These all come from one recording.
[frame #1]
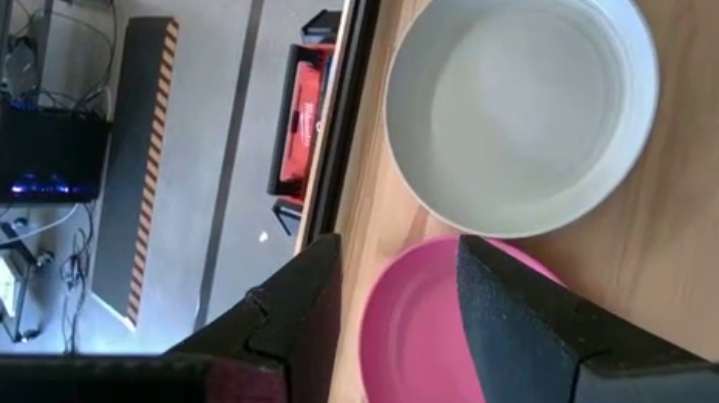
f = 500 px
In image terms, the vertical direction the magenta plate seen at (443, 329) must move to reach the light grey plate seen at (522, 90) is up.
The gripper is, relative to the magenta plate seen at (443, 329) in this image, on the left.
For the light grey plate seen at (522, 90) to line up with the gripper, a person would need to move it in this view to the left.
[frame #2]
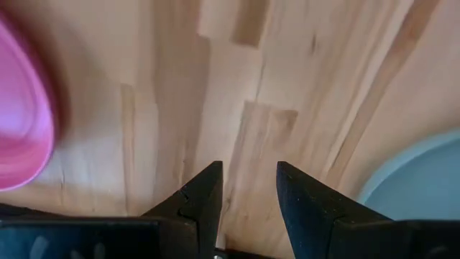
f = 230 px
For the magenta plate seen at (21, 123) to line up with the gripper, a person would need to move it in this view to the right.
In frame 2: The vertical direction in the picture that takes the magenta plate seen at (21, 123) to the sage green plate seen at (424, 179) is down.
